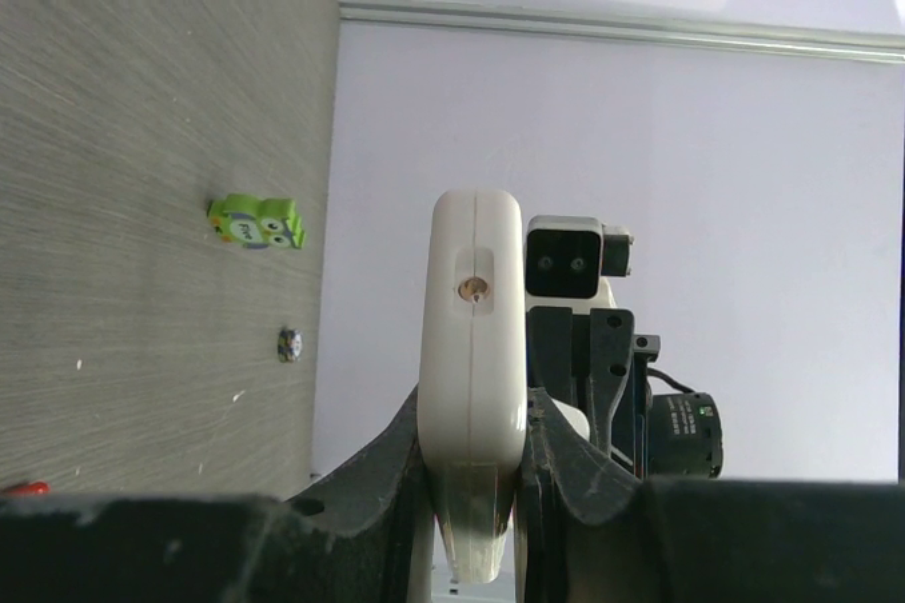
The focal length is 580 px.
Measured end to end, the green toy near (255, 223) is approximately 0.073 meters.
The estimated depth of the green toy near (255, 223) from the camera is 0.478 meters.
